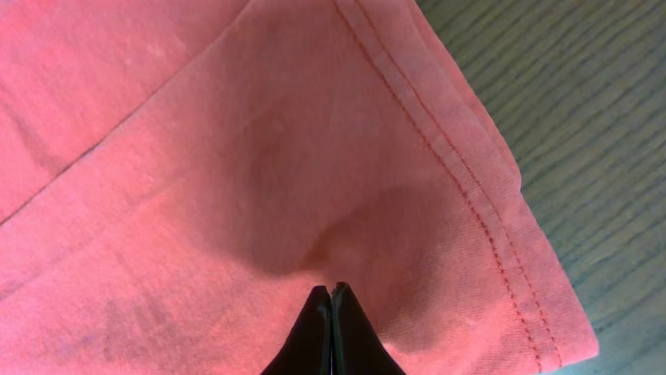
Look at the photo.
<question>Is the surface at (x=433, y=139) in excess of 9 centimeters from the lens?</question>
<answer>yes</answer>
<question>Please compute the straight-line distance between the surface at (x=24, y=139) and the surface at (x=151, y=311). I need it in cm.</question>
<answer>8.5 centimeters</answer>
<question>Find the distance between the surface at (x=24, y=139) and the camera. I need it in cm.</question>
<answer>13.3 centimeters</answer>
<question>Need depth of the surface at (x=104, y=39) from the camera. I need it in cm.</question>
<answer>12.5 centimeters</answer>
